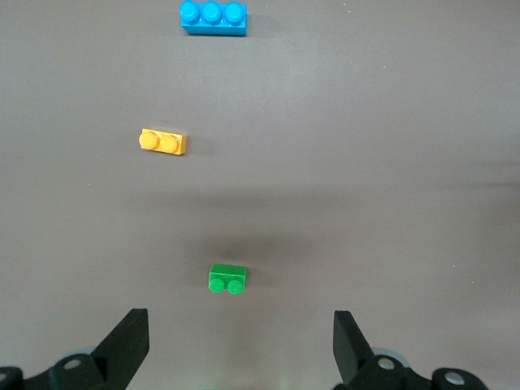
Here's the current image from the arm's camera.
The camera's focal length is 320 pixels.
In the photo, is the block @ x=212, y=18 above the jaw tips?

Yes.

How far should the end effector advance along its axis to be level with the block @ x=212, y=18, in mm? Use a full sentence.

Counting only the direction the gripper points, the block @ x=212, y=18 is ahead of the jaw tips by 309 mm.

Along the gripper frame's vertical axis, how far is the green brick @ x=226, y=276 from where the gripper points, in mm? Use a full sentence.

The up/down offset of the green brick @ x=226, y=276 from the tool axis, in the end effector's frame, is 109 mm down.

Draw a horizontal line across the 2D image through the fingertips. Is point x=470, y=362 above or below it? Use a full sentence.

Point x=470, y=362 appears below the fingertips in the 2D image.

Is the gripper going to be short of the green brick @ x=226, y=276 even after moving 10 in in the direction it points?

Yes

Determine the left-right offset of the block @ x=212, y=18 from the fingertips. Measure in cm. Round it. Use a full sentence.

For the fingers to line up with the block @ x=212, y=18, the hand should shift 6 cm to the left.

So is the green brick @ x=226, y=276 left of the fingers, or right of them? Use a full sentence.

In the photo, the green brick @ x=226, y=276 is found to the left of the gripper.

